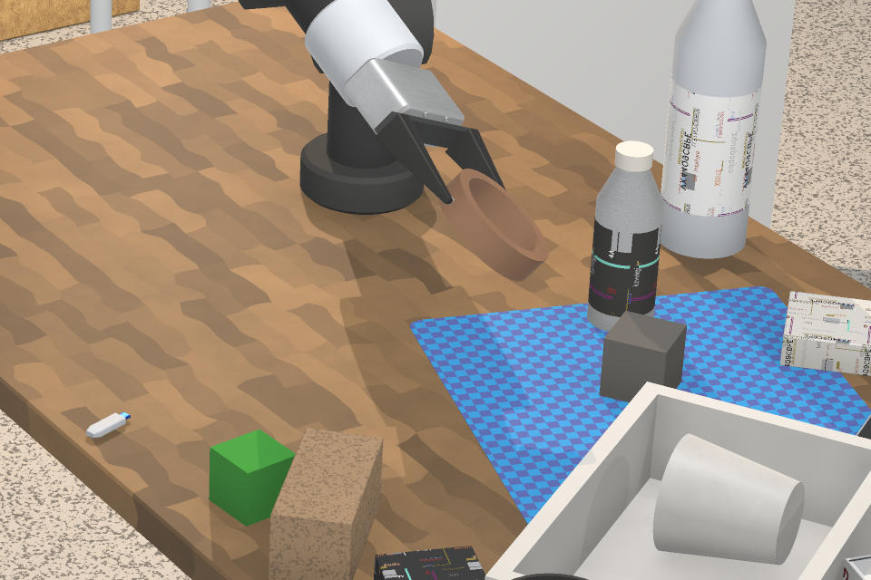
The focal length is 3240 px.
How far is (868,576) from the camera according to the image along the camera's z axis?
2.197m

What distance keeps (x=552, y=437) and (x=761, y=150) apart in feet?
5.078

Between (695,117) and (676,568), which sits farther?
(695,117)

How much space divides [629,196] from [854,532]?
0.437 metres

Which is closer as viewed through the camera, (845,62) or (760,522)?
(760,522)

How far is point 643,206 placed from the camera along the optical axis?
257.1 centimetres

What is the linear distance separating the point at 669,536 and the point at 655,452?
13.1 cm

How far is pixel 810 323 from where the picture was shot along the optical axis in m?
2.592

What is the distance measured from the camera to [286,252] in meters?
2.717

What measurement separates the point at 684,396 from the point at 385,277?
15.34 inches

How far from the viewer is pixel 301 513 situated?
2246 millimetres

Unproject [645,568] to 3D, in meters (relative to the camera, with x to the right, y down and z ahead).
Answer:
(0.149, 0.198, 2.304)

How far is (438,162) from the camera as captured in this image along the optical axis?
2886 mm

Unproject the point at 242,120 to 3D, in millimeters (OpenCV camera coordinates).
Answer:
(-175, -155, 2945)

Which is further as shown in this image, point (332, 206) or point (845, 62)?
point (845, 62)

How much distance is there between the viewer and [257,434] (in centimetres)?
236.1

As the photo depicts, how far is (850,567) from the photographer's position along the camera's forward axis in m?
2.211
